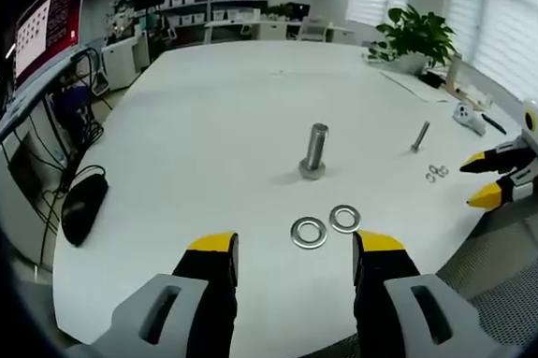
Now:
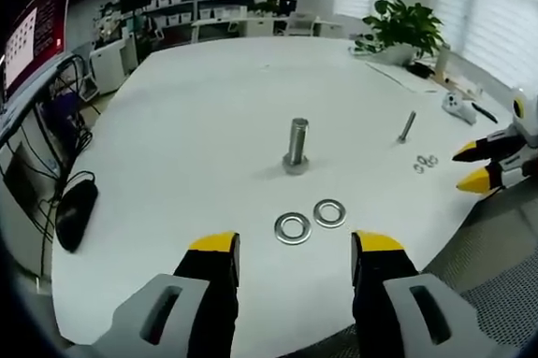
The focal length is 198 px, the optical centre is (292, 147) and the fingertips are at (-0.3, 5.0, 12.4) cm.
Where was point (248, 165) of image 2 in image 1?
[264, 169]
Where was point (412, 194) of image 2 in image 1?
[422, 204]
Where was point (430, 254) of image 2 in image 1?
[438, 264]
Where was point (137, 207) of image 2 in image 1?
[146, 204]
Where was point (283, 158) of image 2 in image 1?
[300, 163]
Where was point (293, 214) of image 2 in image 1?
[309, 218]
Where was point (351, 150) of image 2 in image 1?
[366, 158]
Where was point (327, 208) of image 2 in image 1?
[342, 214]
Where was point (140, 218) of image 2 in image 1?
[149, 216]
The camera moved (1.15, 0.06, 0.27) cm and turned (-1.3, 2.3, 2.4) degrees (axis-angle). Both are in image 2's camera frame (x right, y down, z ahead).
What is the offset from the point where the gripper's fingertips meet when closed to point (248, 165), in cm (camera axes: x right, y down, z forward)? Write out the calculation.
Match in image 1: (264, 169)
Lens distortion: small
With the camera's turn undone = (264, 169) rotated by (1.3, -2.3, -2.4) degrees = (257, 166)
Parallax in x = 257 − 248 = 9 px, too small to triangulate
Depth ≈ 25.0 cm
Right of the camera ≈ -5.7 cm
Down from the camera ≈ 2.4 cm
From the fingertips = (right, down, depth) − fingertips = (-5.7, 2.4, 25.0) − (-0.3, 5.0, 12.4) = (-5.4, -2.6, 12.6) cm
Would the fingertips close on that exact spot? no
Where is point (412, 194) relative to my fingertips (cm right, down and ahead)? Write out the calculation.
Match in image 1: (422, 204)
Lens distortion: too large to triangulate
Depth ≈ 22.9 cm
Right of the camera ≈ 16.3 cm
Down from the camera ≈ 6.5 cm
From the fingertips = (right, down, depth) − fingertips = (16.3, 6.5, 22.9) − (-0.3, 5.0, 12.4) = (16.6, 1.5, 10.5) cm
Would the fingertips close on that exact spot? no
